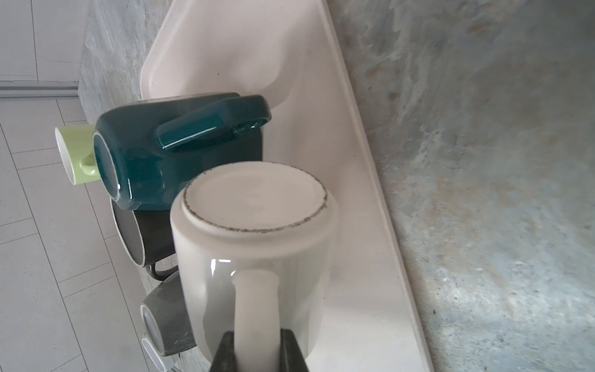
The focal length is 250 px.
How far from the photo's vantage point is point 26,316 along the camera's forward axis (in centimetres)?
49.0

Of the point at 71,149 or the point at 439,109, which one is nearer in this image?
the point at 439,109

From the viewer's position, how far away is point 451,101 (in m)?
0.14

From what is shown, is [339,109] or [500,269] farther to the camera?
[339,109]

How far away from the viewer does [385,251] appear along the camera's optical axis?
17.8 centimetres

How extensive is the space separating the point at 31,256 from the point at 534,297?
848 mm

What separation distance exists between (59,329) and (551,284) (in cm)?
84.9

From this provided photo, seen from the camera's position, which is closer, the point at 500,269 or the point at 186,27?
the point at 500,269

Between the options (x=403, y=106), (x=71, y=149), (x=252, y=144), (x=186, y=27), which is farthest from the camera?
(x=71, y=149)

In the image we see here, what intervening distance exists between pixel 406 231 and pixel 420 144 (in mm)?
51

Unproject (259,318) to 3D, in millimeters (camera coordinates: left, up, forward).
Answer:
(12, -38, 76)

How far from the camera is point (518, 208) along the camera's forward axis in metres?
0.14

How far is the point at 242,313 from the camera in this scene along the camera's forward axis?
7.7 centimetres

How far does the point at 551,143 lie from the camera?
125 mm

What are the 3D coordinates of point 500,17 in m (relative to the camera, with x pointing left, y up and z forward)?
(-0.084, 0.066, 0.125)

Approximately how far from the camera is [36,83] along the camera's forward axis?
1.822ft

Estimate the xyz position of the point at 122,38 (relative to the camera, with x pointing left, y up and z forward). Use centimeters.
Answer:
(27.2, 21.2, 36.5)

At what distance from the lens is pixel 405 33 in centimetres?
14.6

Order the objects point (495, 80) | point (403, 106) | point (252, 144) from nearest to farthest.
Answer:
1. point (495, 80)
2. point (403, 106)
3. point (252, 144)

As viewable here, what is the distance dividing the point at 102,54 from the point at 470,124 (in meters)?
0.57

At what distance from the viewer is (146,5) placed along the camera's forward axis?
0.30 metres

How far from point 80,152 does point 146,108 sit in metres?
0.27

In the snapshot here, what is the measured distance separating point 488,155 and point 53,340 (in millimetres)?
855
